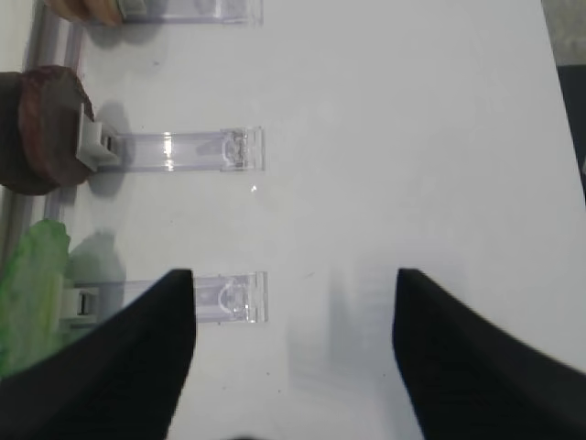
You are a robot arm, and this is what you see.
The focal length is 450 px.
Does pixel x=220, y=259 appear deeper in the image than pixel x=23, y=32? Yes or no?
no

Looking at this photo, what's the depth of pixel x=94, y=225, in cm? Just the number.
36.7

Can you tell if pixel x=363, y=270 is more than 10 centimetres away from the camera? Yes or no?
yes

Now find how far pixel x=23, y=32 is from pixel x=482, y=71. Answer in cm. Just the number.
42.6

